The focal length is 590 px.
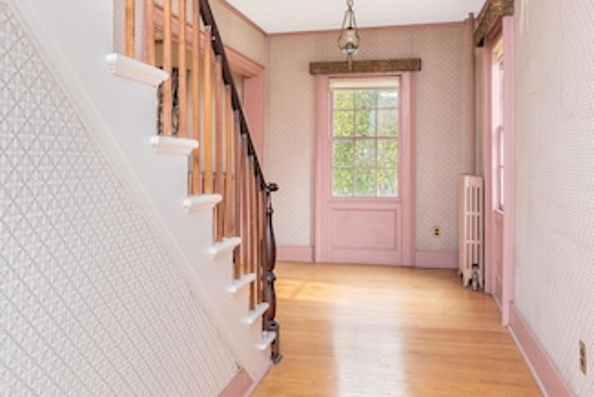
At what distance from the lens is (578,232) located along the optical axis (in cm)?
236

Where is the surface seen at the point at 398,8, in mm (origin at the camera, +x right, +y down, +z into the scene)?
(925, -1753, 5546)

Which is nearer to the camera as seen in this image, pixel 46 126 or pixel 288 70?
pixel 46 126

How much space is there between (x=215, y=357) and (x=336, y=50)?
471 cm

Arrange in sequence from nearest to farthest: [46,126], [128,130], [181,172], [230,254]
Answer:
[46,126] < [128,130] < [181,172] < [230,254]

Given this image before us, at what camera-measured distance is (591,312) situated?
217cm

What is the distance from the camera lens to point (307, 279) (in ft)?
18.0

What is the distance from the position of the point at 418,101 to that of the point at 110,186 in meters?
5.14

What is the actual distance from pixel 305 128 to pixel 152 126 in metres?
4.86

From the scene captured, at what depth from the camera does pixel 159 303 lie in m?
1.81

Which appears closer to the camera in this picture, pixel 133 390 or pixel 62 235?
pixel 62 235

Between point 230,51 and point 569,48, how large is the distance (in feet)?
11.5

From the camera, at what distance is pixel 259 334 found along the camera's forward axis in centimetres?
293

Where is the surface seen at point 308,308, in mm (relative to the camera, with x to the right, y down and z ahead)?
(83, 829, 4388)

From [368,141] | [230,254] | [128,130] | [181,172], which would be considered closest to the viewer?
[128,130]

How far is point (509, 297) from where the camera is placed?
12.8ft

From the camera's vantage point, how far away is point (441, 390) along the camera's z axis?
2.80 meters

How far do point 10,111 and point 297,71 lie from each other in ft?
18.2

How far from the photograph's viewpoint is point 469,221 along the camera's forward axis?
17.6ft

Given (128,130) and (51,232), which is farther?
(128,130)

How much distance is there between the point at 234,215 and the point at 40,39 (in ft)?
4.70

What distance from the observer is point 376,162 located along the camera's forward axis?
6448 millimetres

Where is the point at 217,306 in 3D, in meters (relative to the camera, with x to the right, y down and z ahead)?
(-0.31, 0.42, 2.27)
